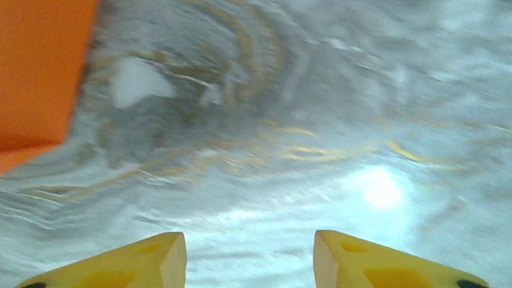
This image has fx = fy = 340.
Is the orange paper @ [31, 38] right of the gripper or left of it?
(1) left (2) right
1
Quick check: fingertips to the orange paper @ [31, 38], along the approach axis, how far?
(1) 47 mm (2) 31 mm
2
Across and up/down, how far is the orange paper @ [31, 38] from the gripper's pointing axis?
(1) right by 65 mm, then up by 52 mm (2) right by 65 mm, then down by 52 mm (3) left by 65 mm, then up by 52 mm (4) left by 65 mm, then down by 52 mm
3
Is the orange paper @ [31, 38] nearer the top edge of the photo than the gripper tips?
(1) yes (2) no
1
